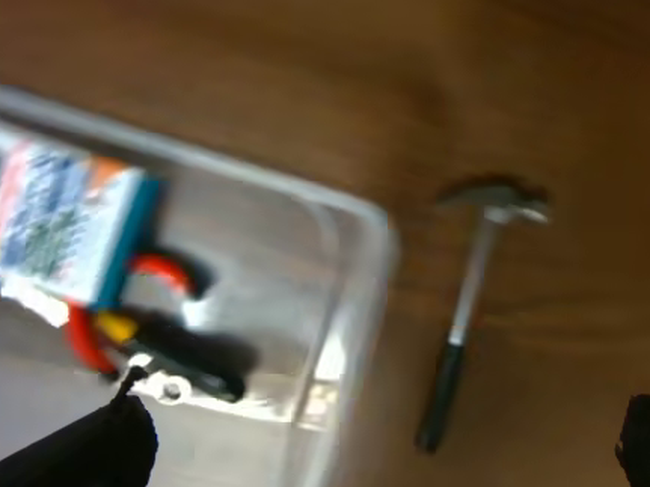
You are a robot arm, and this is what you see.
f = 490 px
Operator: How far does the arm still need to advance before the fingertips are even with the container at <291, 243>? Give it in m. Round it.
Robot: Roughly 0.20 m.
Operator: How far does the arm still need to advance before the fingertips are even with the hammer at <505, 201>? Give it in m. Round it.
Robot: Roughly 0.20 m.
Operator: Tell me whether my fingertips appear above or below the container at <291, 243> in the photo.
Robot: Below.
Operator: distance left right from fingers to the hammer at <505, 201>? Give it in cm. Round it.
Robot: Right by 7 cm.
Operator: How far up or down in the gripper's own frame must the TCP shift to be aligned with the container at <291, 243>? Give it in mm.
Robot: Down by 45 mm.
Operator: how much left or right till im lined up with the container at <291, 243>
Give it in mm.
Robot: Left by 57 mm.
